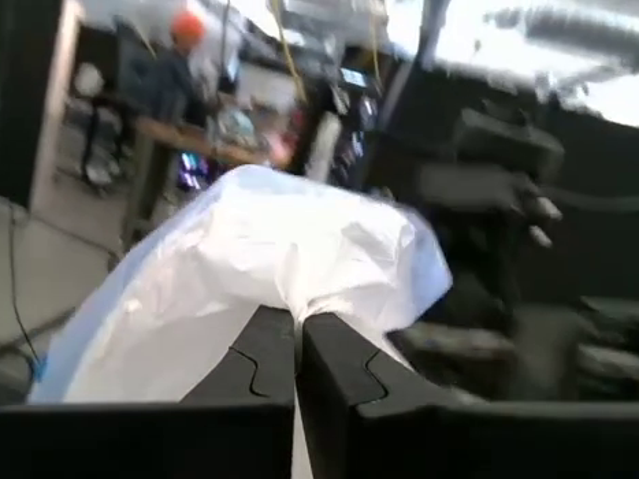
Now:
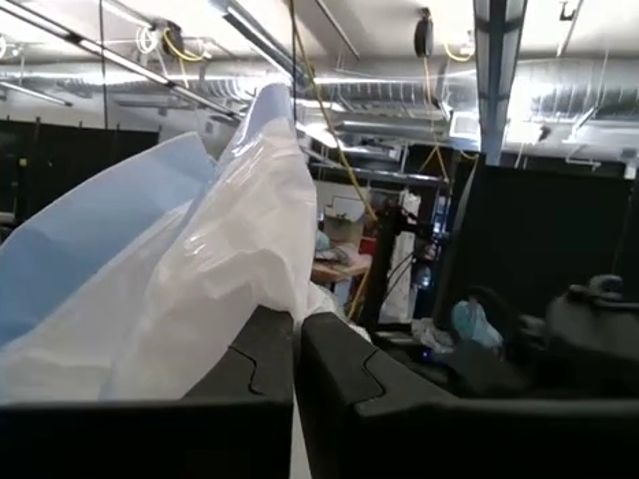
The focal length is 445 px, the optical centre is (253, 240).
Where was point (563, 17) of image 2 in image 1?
out of view
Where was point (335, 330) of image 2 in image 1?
on the gripper
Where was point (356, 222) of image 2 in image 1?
[283, 115]
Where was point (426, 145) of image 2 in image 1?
[362, 47]
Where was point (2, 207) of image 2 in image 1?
out of view
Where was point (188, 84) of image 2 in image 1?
out of view
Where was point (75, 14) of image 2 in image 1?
out of view
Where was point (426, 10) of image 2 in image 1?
out of view
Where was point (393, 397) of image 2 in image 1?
on the gripper
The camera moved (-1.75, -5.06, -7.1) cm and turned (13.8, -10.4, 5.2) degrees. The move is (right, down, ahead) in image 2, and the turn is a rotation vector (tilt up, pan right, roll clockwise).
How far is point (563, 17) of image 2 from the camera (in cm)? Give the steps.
Same point in image 1: out of view, so can't triangulate
Estimated depth ≈ 293.6 cm
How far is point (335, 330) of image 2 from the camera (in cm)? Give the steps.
Same point in image 1: it moves with the camera, so can't triangulate
Estimated depth ≈ 8.3 cm
